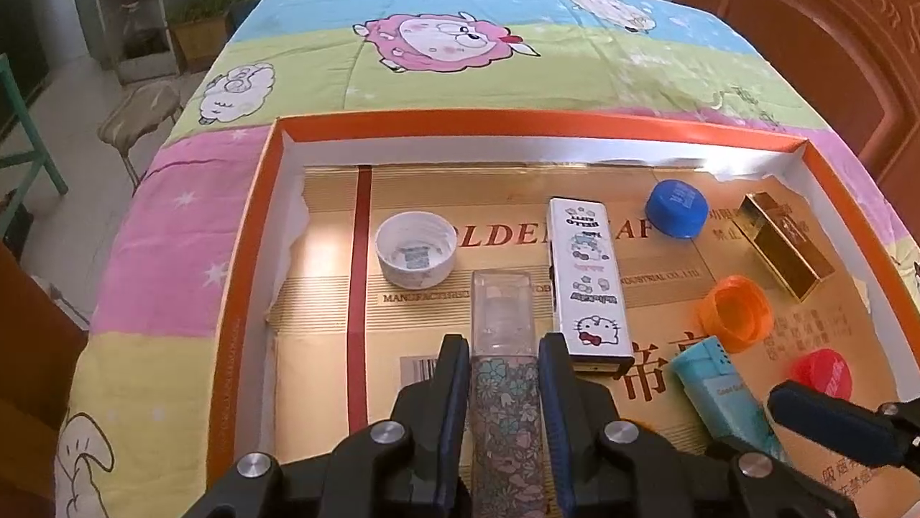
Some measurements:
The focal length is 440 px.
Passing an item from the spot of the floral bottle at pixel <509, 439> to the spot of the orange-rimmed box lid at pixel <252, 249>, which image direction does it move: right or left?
left
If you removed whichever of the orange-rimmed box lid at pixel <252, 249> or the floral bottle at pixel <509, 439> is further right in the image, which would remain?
the orange-rimmed box lid
